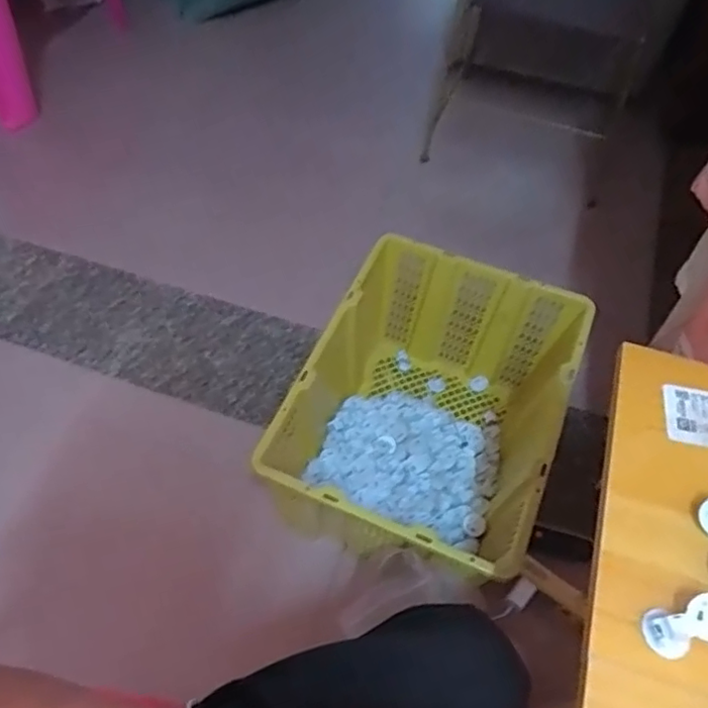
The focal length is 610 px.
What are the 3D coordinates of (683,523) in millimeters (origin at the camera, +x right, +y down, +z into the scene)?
(260, 136, 492)

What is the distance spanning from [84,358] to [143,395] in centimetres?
14.7

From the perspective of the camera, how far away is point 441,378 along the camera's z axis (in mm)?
1167

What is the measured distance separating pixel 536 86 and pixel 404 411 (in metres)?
1.102

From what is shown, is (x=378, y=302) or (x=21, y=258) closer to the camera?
(x=378, y=302)

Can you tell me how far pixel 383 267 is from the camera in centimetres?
106.8

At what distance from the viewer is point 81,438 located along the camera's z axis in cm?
106.8

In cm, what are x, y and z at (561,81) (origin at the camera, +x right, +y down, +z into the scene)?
(53.7, -70.7, 168.2)

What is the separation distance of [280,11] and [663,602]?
68.83 inches

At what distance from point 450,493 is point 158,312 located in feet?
2.173

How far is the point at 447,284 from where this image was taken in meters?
1.048

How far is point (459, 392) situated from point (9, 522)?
2.754ft

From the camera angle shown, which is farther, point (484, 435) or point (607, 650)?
point (484, 435)

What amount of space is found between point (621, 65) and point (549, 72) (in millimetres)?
177

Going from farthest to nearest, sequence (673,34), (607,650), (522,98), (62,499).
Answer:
(522,98) → (673,34) → (62,499) → (607,650)

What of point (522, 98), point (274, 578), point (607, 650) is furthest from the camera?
point (522, 98)

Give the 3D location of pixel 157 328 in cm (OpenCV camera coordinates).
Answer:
(-38.7, -4.7, 117.8)

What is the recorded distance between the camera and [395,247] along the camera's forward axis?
103.3cm

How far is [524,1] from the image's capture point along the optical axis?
4.827 feet

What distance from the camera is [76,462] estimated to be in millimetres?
1055

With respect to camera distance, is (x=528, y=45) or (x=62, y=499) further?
(x=528, y=45)

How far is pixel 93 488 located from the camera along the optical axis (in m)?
1.038

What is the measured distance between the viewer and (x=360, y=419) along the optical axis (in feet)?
3.371
